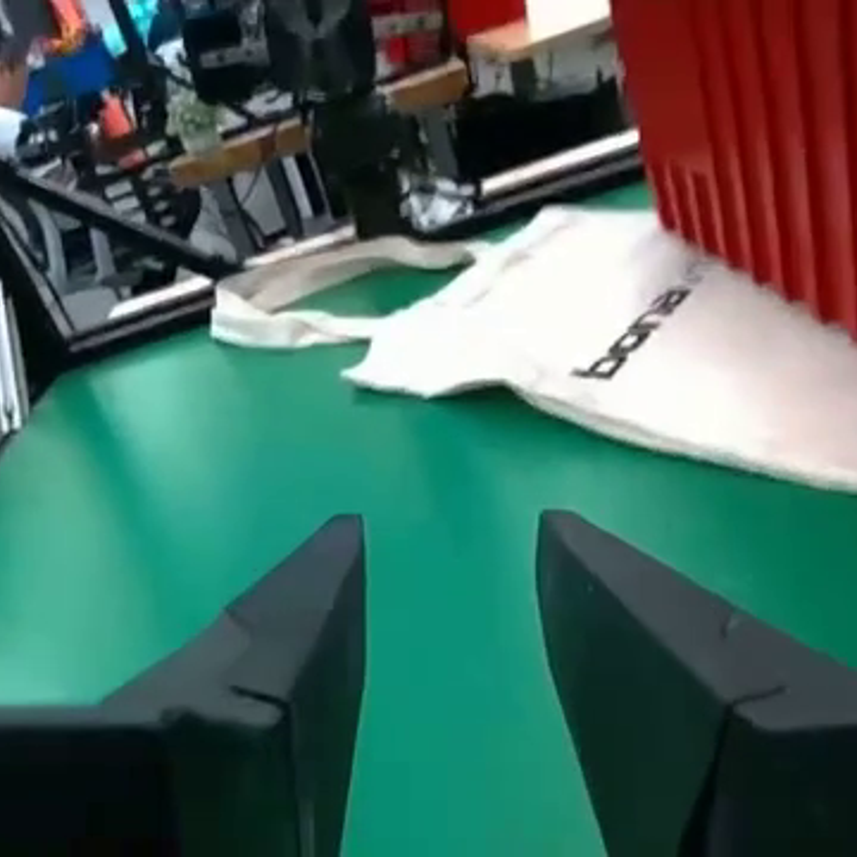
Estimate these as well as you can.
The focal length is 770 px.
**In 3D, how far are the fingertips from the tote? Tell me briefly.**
Around 17.2 inches to the tote.

